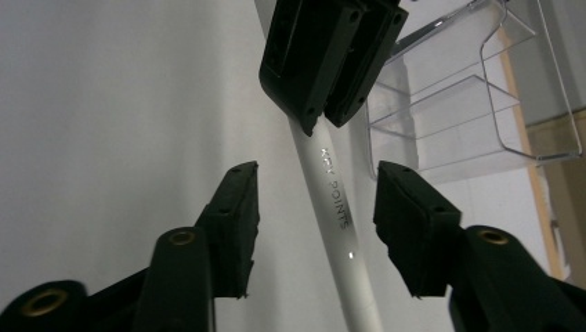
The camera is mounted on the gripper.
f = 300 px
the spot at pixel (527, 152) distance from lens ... 18.1 cm
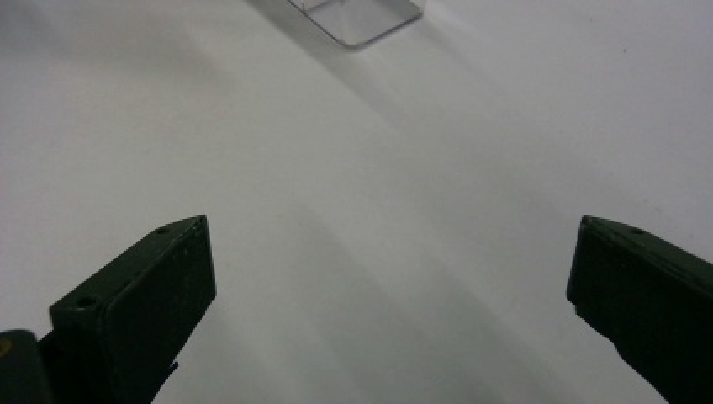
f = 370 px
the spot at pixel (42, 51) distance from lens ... 19.3 cm
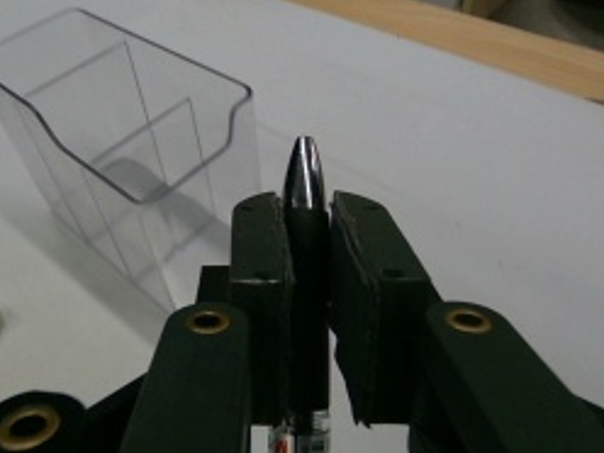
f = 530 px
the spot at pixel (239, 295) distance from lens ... 7.5 cm
